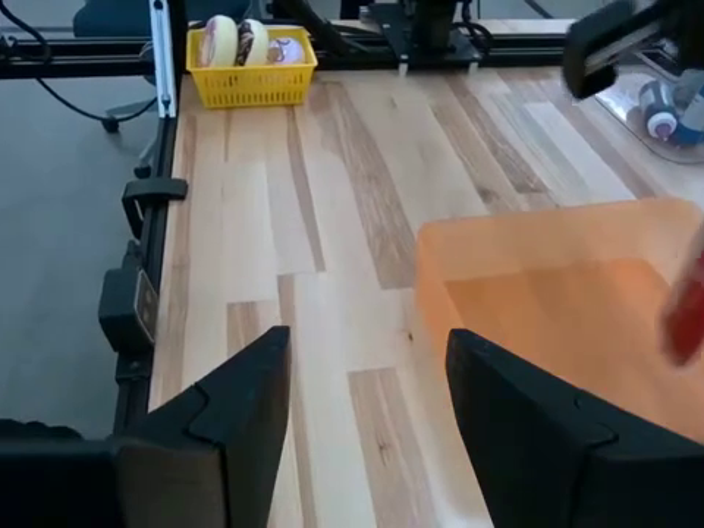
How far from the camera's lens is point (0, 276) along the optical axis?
1434mm

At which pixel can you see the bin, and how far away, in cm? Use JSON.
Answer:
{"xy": [577, 317], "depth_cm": 41.3}

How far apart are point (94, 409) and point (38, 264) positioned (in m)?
0.60

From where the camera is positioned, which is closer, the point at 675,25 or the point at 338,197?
the point at 675,25

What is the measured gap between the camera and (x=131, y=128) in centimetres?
203.4

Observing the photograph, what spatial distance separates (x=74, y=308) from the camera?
1380mm

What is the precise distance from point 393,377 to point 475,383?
274mm

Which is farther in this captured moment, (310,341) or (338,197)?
(338,197)

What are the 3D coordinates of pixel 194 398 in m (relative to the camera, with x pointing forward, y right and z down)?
(0.070, -0.024, 0.020)

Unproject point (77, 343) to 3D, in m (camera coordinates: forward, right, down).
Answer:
(1.301, -0.785, 0.228)

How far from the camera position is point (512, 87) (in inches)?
27.30

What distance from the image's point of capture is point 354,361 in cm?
36.2

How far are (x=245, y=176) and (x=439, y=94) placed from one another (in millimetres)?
314

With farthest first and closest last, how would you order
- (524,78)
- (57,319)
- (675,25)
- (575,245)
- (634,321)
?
(57,319), (524,78), (575,245), (634,321), (675,25)

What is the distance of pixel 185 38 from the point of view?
0.60 metres

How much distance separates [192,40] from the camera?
1.920 ft

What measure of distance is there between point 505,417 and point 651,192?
57.0 cm

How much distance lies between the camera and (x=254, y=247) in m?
0.43
